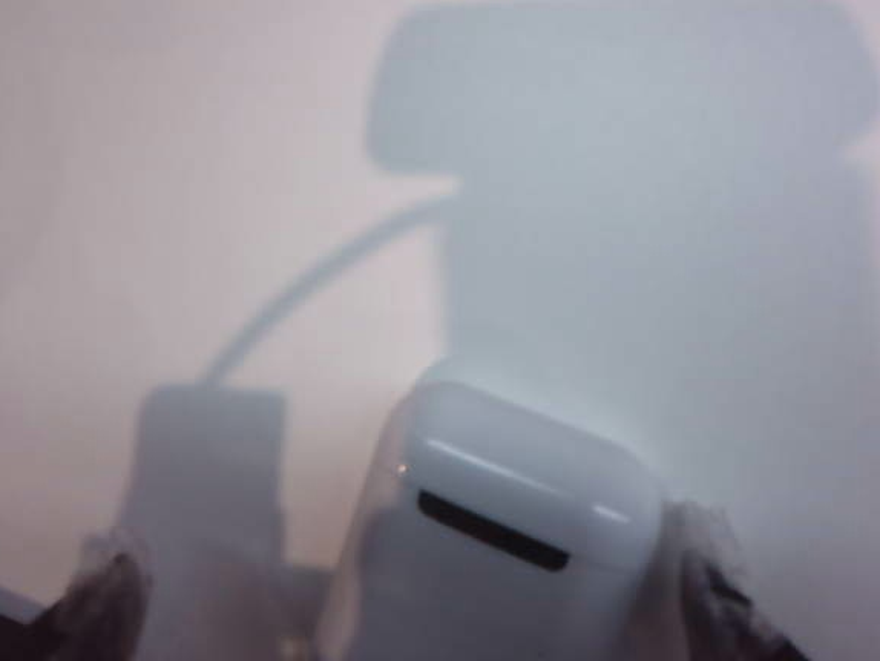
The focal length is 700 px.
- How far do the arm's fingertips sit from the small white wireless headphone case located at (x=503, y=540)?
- 1.4 cm.
